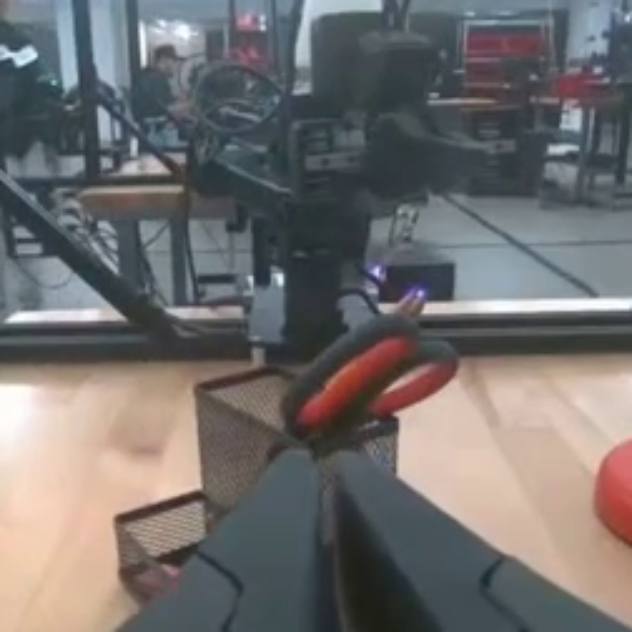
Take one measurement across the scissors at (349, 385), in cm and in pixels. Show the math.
Real size ≈ 7.0 cm
Edge pixels: (287, 422), (432, 338)
Size in pixels = √((432 - 287)² + (422 - 338)²) = 168 px
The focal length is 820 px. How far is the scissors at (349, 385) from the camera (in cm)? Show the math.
Depth = focal length × real size / size in pixels = 820 × 7.0 / 168 = 34.2 cm
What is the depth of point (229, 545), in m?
0.075
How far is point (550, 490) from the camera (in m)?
0.510
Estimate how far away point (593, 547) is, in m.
0.447
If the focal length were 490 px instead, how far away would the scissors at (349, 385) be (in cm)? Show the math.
Depth = focal length × real size / size in pixels = 490 × 7.0 / 168 = 20.4 cm
